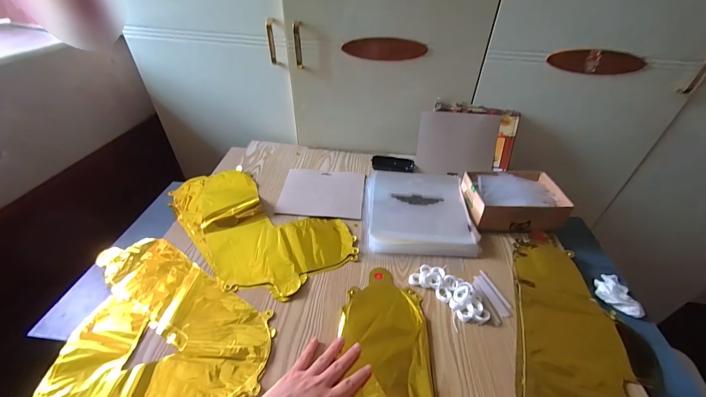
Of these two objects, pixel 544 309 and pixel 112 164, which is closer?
pixel 544 309

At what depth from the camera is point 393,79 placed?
770 millimetres

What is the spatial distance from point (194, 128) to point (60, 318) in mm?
777

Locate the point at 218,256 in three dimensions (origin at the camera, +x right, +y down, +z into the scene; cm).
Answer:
(-25.8, 11.2, 57.5)

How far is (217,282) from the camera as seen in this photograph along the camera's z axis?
1.728 ft

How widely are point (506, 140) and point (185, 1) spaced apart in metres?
1.181

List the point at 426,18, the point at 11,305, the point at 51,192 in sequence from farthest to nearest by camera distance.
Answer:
the point at 51,192 → the point at 11,305 → the point at 426,18

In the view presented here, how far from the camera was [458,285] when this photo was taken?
0.522m

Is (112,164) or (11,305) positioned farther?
(112,164)

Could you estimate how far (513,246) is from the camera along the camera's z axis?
613mm

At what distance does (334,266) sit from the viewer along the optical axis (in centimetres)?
56.2

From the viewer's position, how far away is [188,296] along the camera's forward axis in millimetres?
507

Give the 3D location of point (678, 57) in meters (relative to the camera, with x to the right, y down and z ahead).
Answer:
(0.713, -0.309, 0.657)

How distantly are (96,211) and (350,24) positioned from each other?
97.7 centimetres

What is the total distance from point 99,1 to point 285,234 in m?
1.008

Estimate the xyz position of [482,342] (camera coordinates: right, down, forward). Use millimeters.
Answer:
(198, 221, 461)

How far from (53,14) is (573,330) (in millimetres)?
1611

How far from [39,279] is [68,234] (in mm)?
139

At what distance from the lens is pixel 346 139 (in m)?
0.872

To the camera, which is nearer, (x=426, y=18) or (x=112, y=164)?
(x=426, y=18)

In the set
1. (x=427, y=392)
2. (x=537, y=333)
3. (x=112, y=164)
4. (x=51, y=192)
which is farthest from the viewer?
(x=112, y=164)

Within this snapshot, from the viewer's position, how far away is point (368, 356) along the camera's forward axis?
1.426 feet

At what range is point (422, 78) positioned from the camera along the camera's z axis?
2.476 ft
